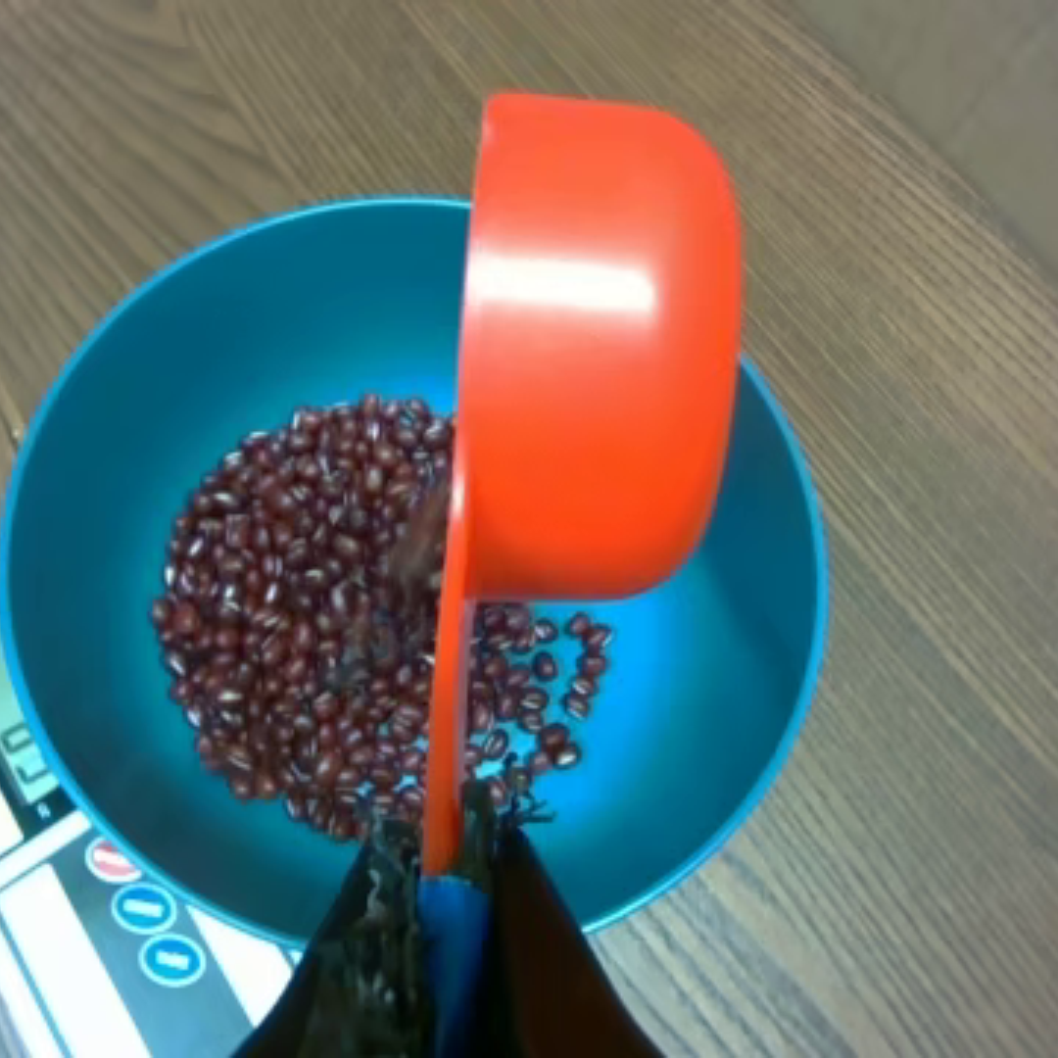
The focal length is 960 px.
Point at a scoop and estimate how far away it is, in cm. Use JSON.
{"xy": [603, 280], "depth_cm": 9.4}
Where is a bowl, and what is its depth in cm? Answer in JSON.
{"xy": [301, 312], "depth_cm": 24.5}
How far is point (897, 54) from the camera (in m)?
0.41
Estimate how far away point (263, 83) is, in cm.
37.6
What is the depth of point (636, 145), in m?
0.10
